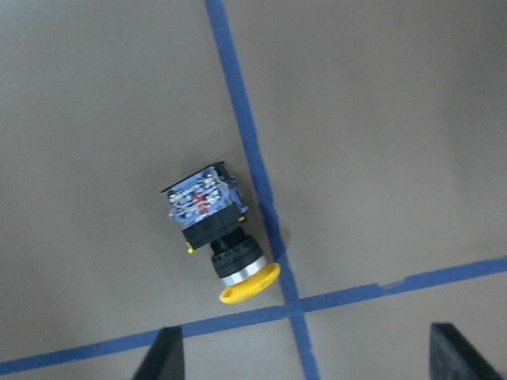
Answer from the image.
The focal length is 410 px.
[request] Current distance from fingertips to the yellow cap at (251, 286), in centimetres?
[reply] 6.6
